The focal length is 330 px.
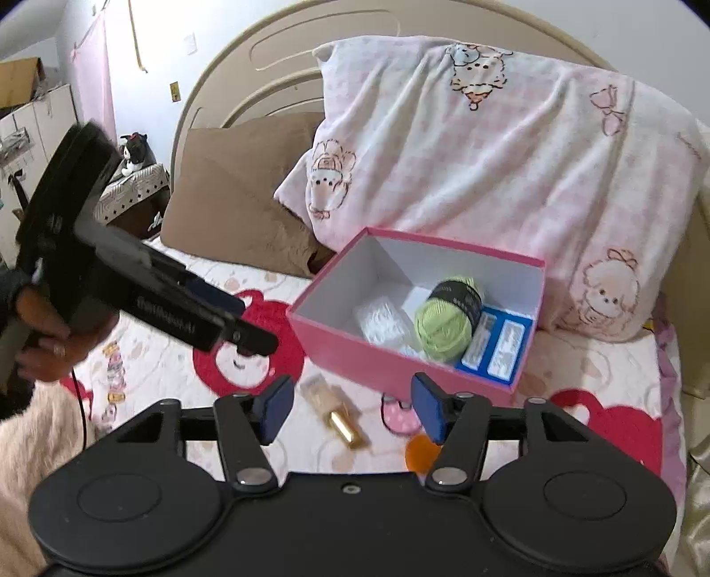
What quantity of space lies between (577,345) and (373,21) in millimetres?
666

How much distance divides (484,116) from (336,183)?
269 millimetres

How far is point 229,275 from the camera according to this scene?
0.722 meters

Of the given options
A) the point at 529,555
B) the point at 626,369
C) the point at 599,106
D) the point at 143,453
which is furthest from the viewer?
the point at 626,369

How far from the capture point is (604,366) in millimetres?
373

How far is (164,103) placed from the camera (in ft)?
3.387

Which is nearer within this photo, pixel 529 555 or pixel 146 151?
pixel 529 555

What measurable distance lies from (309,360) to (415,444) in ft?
0.727

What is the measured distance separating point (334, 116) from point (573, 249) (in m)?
0.433

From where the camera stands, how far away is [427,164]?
1.540 feet

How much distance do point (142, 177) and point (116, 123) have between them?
1.788 ft

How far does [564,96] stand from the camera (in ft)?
1.072

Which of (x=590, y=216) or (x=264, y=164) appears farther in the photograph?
(x=264, y=164)

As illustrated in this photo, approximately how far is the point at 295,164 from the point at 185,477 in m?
0.631

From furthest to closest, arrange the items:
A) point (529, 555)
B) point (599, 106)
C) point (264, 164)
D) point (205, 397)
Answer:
point (264, 164) > point (205, 397) > point (599, 106) > point (529, 555)

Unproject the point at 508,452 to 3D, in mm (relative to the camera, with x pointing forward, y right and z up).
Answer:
(332, 186, -173)

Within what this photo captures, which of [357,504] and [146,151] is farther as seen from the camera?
[146,151]

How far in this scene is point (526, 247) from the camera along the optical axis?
0.443 meters

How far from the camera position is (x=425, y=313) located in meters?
0.442

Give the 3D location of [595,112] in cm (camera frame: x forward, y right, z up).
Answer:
(31.1, 34.2, 26.7)

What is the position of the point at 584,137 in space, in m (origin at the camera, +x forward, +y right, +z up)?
(0.335, 0.327, 0.233)

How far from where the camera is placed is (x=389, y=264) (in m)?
0.567

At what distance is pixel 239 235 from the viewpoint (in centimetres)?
68.8
